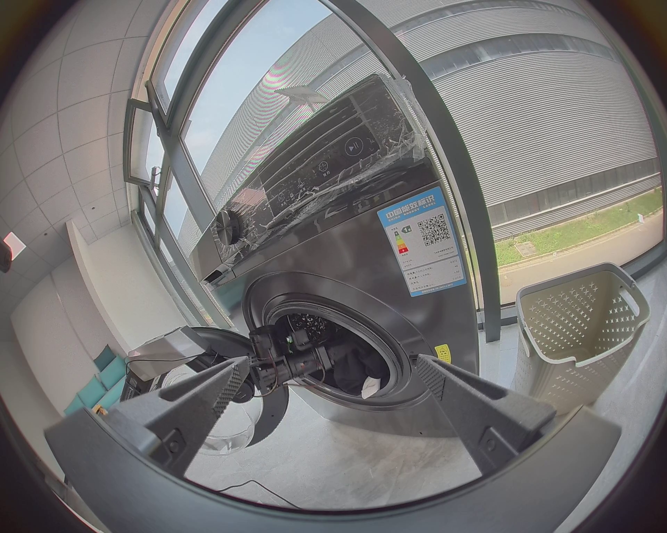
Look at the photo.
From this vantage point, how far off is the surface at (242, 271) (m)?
0.322 metres
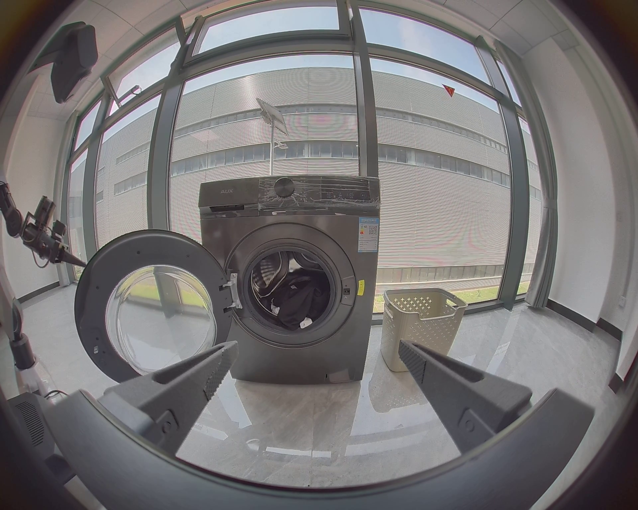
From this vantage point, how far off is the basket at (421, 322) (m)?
0.623 metres
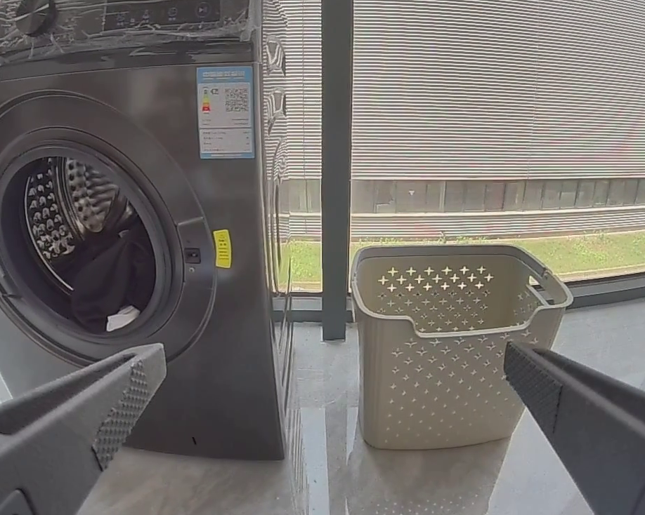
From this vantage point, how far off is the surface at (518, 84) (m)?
0.808 metres
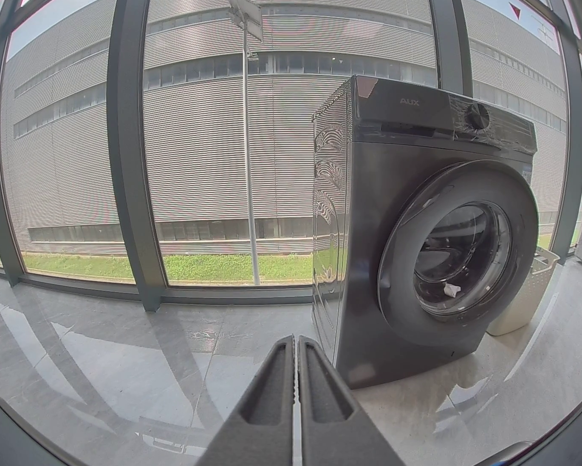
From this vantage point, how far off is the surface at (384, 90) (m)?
0.334 metres
